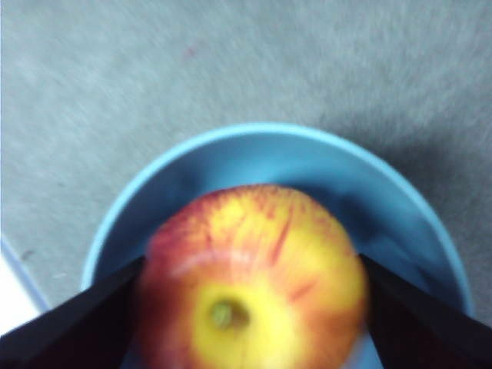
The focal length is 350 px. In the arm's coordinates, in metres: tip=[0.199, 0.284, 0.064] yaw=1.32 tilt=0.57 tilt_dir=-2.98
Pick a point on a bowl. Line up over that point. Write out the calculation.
Bowl: pixel (388, 219)
Where the gripper would land: (254, 266)
Offset right in the image ≈ 0.045 m
Offset up in the image ≈ 0.017 m
Image right, in the arm's axes = (cos(yaw), sin(yaw)) = (cos(1.32), sin(1.32)) = (0.248, 0.969)
Image up, in the arm's axes = (-sin(yaw), cos(yaw)) = (-0.969, 0.248)
Move = offset right × image right + offset up × image up = 0.045 × (0.248, 0.969) + 0.017 × (-0.969, 0.248) = (-0.005, 0.048) m
Goal = tip + move = (0.199, 0.284) + (-0.005, 0.048) = (0.194, 0.332) m
Length of the move = √((-0.005)² + 0.048²) = 0.048 m
Lined up before the move (within 0.02 m)? 0.048 ≥ 0.02, so no
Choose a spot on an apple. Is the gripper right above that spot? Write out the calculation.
Apple: pixel (251, 282)
Where the gripper would land: (254, 266)
Offset right in the image ≈ 0.008 m
Offset up in the image ≈ 0.000 m
Image right, in the arm's axes = (cos(yaw), sin(yaw)) = (cos(1.32), sin(1.32)) = (0.248, 0.969)
Image up, in the arm's axes = (-sin(yaw), cos(yaw)) = (-0.969, 0.248)
Move = offset right × image right + offset up × image up = 0.008 × (0.248, 0.969) + 0.000 × (-0.969, 0.248) = (0.002, 0.008) m
Goal = tip + move = (0.199, 0.284) + (0.002, 0.008) = (0.201, 0.292) m
Length of the move = √(0.002² + 0.008²) = 0.008 m
Lined up (within 0.02 m)? 0.008 < 0.02, so yes
